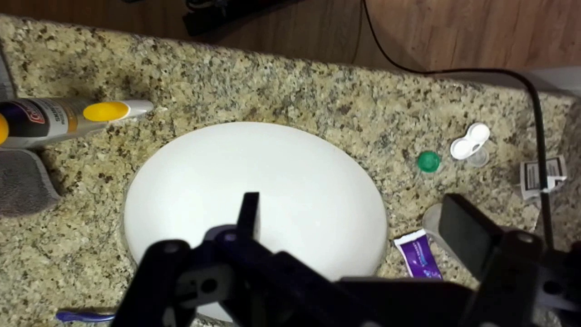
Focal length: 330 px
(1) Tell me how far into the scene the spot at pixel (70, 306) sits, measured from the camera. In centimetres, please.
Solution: It's roughly 52.9 centimeters from the lens.
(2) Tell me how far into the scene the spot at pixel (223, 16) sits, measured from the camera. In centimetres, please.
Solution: It's roughly 119.4 centimeters from the lens.
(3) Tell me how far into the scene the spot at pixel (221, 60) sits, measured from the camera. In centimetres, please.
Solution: It's roughly 46.0 centimeters from the lens.
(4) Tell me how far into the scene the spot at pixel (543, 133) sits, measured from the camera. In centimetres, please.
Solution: It's roughly 47.7 centimeters from the lens.
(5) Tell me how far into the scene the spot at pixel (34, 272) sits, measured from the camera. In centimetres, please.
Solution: It's roughly 51.5 centimeters from the lens.
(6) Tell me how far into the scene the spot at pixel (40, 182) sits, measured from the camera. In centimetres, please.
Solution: It's roughly 46.7 centimeters from the lens.
